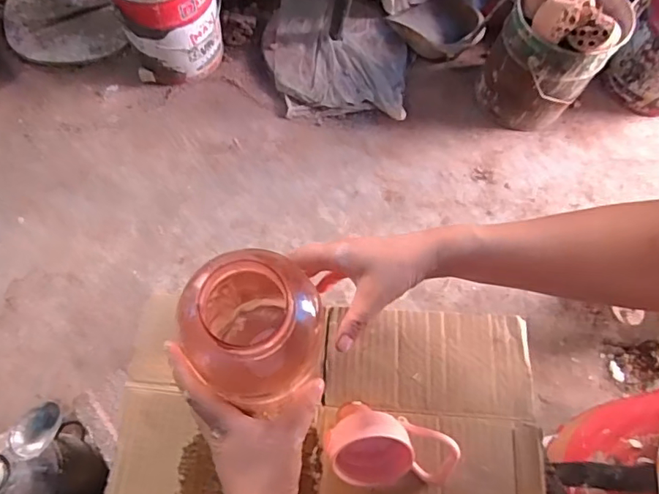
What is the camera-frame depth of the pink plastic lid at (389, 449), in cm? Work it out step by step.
Edge pixels: (326, 431), (449, 474)
Physical span across the view ≈ 11.1 cm
Apparent span = √((449 − 326)² + (474 − 431)²) = 130 px
Focal length ≈ 500 px
Distance = focal length × physical span ÷ apparent span = 500 × 11.1 ÷ 130 = 42.7 cm
